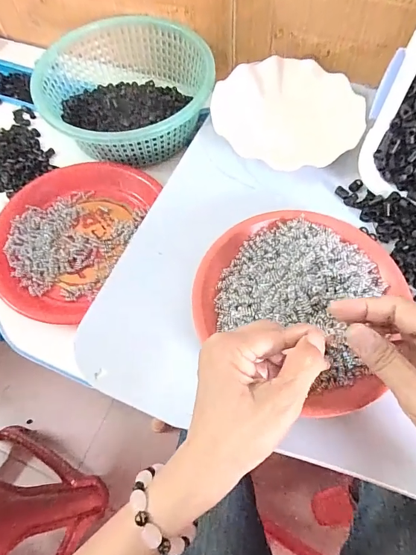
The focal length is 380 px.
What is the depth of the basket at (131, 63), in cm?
54.7
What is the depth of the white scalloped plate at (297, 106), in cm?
49.3
